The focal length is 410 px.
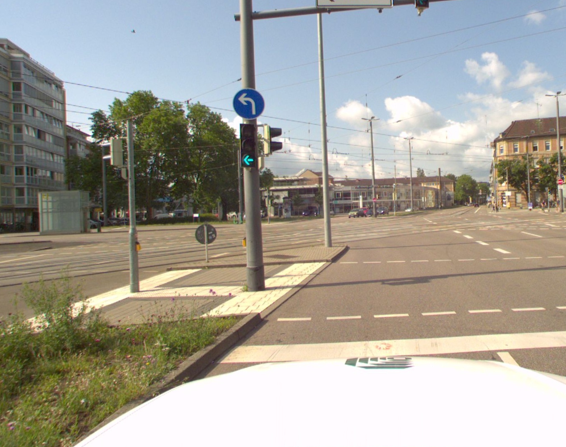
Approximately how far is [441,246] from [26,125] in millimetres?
62103

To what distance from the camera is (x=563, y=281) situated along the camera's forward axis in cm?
725

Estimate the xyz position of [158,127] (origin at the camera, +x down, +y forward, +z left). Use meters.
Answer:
(-12.88, 59.53, 15.98)

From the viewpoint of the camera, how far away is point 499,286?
7091mm

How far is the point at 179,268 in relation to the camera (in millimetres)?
12714

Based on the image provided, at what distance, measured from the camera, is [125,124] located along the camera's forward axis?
64.0 meters

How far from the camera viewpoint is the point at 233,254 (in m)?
15.8

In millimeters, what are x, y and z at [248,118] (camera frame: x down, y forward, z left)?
(-2062, 8304, 607)

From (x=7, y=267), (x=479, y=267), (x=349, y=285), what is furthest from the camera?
(x=7, y=267)

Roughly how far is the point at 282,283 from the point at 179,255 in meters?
8.67

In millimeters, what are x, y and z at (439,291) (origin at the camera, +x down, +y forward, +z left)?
(1247, 7079, -2868)

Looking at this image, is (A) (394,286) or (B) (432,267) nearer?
(A) (394,286)

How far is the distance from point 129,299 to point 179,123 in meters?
56.5

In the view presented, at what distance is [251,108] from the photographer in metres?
8.31

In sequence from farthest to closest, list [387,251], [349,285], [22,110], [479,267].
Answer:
[22,110]
[387,251]
[479,267]
[349,285]

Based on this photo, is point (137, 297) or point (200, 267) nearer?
point (137, 297)

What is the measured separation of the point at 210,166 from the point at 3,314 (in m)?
63.9

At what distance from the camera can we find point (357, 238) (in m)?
20.1

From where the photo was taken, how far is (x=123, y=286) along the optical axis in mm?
10409

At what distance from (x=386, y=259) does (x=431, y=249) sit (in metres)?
3.43

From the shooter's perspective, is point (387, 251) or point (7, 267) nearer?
point (387, 251)

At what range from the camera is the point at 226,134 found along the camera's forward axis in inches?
2963

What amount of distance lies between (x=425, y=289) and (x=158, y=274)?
25.2 ft
